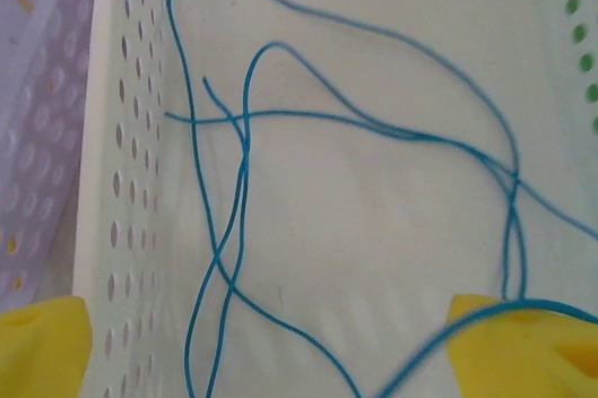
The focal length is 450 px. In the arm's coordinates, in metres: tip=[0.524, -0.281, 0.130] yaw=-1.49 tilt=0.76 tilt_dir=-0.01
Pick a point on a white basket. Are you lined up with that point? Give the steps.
White basket: pixel (369, 228)
Going straight down, the gripper lands at: (248, 304)
Error right in the image ~ 0.054 m
Error up in the image ~ 0.032 m
Image right, in the arm's axes = (cos(yaw), sin(yaw)) = (cos(-1.49), sin(-1.49)) = (0.081, -0.997)
Image up, in the arm's axes = (-sin(yaw), cos(yaw)) = (0.997, 0.081)
Move = error right * image right + error up * image up = 0.054 * (0.081, -0.997) + 0.032 * (0.997, 0.081) = (0.036, -0.051) m
New position = tip + move = (0.524, -0.281) + (0.036, -0.051) = (0.560, -0.332) m
Distance to move = sqrt(0.036**2 + (-0.051)**2) = 0.062 m
Lined up (within 0.02 m)? 0.062 >= 0.02, so no
